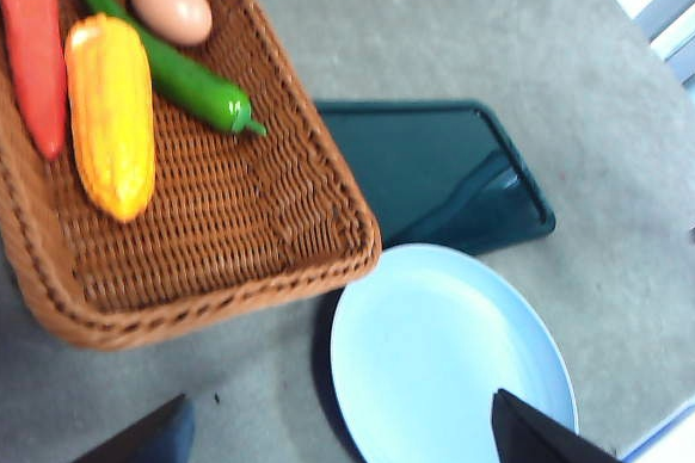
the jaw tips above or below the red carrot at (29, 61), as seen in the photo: below
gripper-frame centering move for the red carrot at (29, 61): left by 18 cm; up by 8 cm
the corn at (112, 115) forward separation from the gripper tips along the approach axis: 21 cm
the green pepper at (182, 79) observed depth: 36 cm
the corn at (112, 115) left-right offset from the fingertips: left by 13 cm
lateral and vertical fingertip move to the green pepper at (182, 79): left by 11 cm; up by 7 cm
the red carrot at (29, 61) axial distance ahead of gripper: 22 cm
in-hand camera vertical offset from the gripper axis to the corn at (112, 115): up by 5 cm
